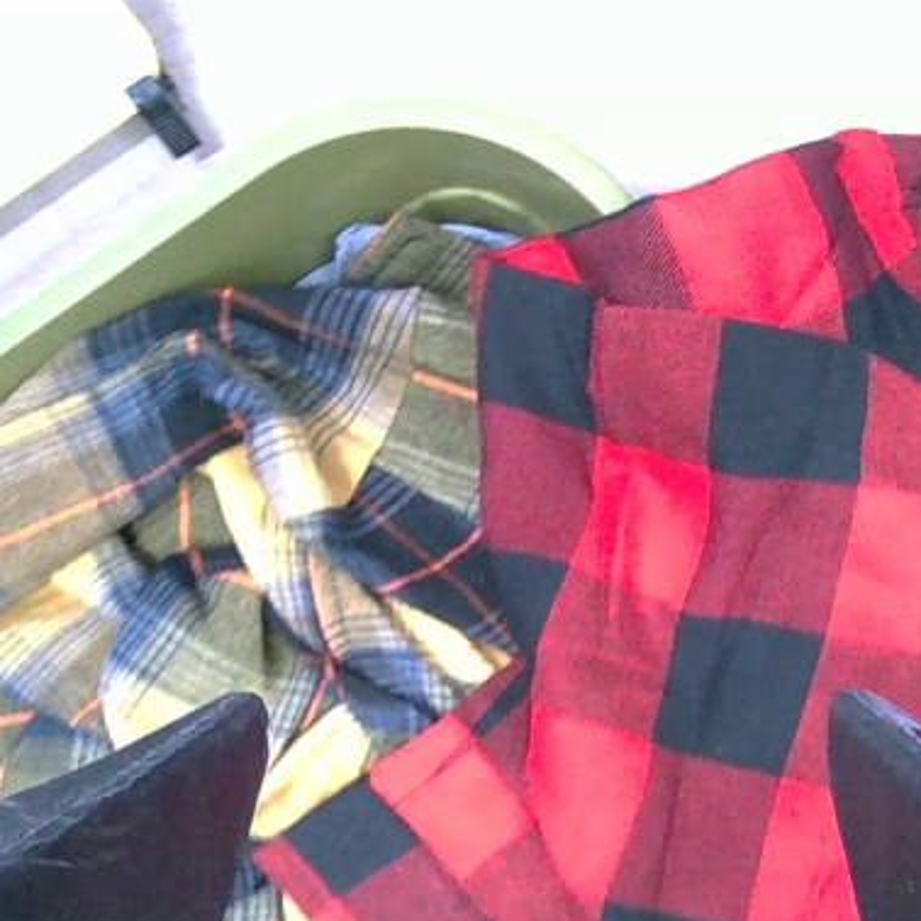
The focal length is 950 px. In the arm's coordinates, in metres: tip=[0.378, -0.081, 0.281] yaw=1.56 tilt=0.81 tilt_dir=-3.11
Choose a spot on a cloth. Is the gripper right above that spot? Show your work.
Cloth: at (225, 495)
Going straight down, the gripper lands at: (575, 643)
Offset right in the picture ≈ -0.101 m
Offset up in the picture ≈ 0.038 m
Picture right, in the arm's axes = (cos(yaw), sin(yaw)) = (cos(1.56), sin(1.56)) = (0.011, 1.000)
Picture up, in the arm's axes = (-sin(yaw), cos(yaw)) = (-1.000, 0.011)
Move = offset right × picture right + offset up × picture up = -0.101 × (0.011, 1.000) + 0.038 × (-1.000, 0.011) = (-0.039, -0.101) m
New position = tip + move = (0.378, -0.081) + (-0.039, -0.101) = (0.339, -0.182) m
Distance to move = √((-0.039)² + (-0.101)²) = 0.108 m
Lined up (within 0.02 m)? 0.108 ≥ 0.02, so no
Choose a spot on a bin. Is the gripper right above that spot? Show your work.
Bin: at (269, 208)
Going straight down, the gripper lands at: (575, 643)
Offset right in the picture ≈ -0.084 m
Offset up in the picture ≈ 0.114 m
Picture right, in the arm's axes = (cos(yaw), sin(yaw)) = (cos(1.56), sin(1.56)) = (0.011, 1.000)
Picture up, in the arm's axes = (-sin(yaw), cos(yaw)) = (-1.000, 0.011)
Move = offset right × picture right + offset up × picture up = -0.084 × (0.011, 1.000) + 0.114 × (-1.000, 0.011) = (-0.115, -0.083) m
New position = tip + move = (0.378, -0.081) + (-0.115, -0.083) = (0.263, -0.164) m
Distance to move = √((-0.115)² + (-0.083)²) = 0.142 m
Lined up (within 0.02 m)? 0.142 ≥ 0.02, so no
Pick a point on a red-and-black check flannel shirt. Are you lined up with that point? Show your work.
Red-and-black check flannel shirt: at (832, 410)
Going straight down, the gripper lands at: (575, 643)
Offset right in the picture ≈ 0.061 m
Offset up in the picture ≈ 0.058 m
Picture right, in the arm's axes = (cos(yaw), sin(yaw)) = (cos(1.56), sin(1.56)) = (0.011, 1.000)
Picture up, in the arm's axes = (-sin(yaw), cos(yaw)) = (-1.000, 0.011)
Move = offset right × picture right + offset up × picture up = 0.061 × (0.011, 1.000) + 0.058 × (-1.000, 0.011) = (-0.057, 0.062) m
New position = tip + move = (0.378, -0.081) + (-0.057, 0.062) = (0.321, -0.019) m
Distance to move = √((-0.057)² + 0.062²) = 0.084 m
Lined up (within 0.02 m)? 0.084 ≥ 0.02, so no
